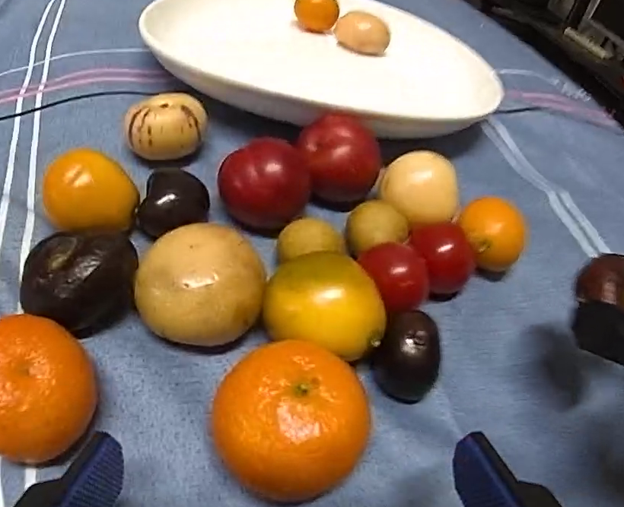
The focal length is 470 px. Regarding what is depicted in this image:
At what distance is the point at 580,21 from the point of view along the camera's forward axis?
1.292m

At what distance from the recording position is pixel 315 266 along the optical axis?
0.152 m

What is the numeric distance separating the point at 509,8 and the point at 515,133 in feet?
3.290

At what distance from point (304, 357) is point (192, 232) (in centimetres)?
5.9

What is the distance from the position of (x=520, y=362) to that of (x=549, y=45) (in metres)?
1.151

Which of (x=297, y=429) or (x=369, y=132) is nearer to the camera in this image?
(x=297, y=429)

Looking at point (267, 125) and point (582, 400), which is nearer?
point (582, 400)

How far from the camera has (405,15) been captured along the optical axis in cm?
38.0

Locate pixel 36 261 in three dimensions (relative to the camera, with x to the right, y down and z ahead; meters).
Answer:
(-0.095, 0.001, 0.142)

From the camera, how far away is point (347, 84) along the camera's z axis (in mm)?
309

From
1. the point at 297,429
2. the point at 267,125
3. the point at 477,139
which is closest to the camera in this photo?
the point at 297,429

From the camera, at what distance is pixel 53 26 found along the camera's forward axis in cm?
32.2

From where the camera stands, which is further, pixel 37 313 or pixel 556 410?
pixel 556 410

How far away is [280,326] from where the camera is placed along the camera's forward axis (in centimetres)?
14.6

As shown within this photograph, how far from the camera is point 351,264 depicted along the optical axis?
6.13 inches

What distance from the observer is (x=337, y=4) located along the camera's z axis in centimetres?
35.5

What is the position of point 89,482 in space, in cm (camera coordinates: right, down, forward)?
(-4.8, 4.8, 8.4)

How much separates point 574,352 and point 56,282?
21.7cm

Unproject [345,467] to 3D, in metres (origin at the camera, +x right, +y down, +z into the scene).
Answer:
(0.009, 0.056, 0.114)

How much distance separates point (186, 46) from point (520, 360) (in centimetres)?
28.3

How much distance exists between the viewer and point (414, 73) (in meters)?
0.348

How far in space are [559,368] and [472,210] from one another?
0.267 ft

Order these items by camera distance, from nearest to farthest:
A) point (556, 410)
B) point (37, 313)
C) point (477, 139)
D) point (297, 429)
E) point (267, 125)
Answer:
point (297, 429) < point (37, 313) < point (556, 410) < point (267, 125) < point (477, 139)
